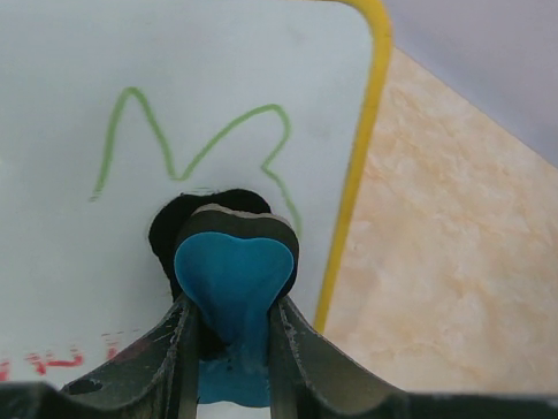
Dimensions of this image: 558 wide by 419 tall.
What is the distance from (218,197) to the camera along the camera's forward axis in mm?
135

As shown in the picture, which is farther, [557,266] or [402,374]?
[557,266]

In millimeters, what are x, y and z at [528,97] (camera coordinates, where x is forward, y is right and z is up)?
(387, 204, 91)

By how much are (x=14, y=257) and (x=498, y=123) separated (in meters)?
0.391

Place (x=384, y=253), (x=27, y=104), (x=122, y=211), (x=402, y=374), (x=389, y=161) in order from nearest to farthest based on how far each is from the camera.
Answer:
1. (x=27, y=104)
2. (x=122, y=211)
3. (x=402, y=374)
4. (x=384, y=253)
5. (x=389, y=161)

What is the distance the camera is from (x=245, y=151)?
0.431 feet

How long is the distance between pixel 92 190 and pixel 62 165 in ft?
0.035

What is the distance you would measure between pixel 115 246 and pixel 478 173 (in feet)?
1.029

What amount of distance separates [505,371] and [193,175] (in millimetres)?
282

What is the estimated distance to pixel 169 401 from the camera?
80 mm

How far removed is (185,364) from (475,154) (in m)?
0.336

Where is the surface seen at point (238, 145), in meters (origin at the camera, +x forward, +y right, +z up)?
(0.130, -0.012, 0.018)

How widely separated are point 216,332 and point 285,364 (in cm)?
4.1

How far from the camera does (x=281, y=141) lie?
5.32 inches

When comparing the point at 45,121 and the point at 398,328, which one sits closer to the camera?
the point at 45,121

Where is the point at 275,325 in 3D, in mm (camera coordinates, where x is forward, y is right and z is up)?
(113, -1, -29)

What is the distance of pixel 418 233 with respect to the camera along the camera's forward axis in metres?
0.327

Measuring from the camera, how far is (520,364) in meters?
0.317

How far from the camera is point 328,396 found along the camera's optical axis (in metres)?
0.069

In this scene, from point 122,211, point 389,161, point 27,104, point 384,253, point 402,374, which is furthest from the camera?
point 389,161

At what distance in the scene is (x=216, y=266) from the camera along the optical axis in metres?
0.120

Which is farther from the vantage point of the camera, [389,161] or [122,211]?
[389,161]

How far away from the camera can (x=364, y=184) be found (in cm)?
32.6
